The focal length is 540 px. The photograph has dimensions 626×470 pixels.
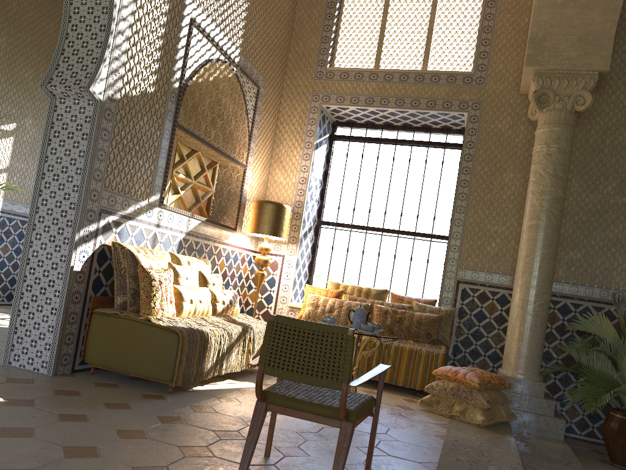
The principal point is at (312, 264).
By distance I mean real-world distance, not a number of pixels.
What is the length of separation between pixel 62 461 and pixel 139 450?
0.59m

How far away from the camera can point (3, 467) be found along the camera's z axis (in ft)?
11.3

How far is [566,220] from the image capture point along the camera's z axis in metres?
9.17

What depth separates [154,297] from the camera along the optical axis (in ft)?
20.8

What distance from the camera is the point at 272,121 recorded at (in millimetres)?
10680

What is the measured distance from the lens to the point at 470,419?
6958mm

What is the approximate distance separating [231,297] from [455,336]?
13.3 ft

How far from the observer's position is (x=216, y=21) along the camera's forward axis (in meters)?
8.17

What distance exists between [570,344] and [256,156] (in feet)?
20.6

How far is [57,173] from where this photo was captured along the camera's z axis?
6148 mm

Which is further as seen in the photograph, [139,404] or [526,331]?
[526,331]

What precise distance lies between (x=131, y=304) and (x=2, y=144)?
6.66 m

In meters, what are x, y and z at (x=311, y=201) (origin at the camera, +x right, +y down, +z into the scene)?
(-0.03, -1.29, 10.92)

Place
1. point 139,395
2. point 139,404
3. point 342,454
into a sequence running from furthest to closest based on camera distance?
1. point 139,395
2. point 139,404
3. point 342,454

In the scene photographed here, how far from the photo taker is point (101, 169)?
20.5 feet

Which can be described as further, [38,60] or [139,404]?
[38,60]

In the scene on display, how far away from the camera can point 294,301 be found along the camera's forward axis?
10822mm

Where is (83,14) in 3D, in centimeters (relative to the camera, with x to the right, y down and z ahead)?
(-263, -287, 619)

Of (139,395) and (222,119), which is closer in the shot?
(139,395)

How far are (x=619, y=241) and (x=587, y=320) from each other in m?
1.84

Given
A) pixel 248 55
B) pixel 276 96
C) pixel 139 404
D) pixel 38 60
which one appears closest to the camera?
pixel 139 404

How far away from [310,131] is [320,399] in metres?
7.65

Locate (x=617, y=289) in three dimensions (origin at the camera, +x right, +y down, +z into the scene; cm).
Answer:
(498, 39, 886)
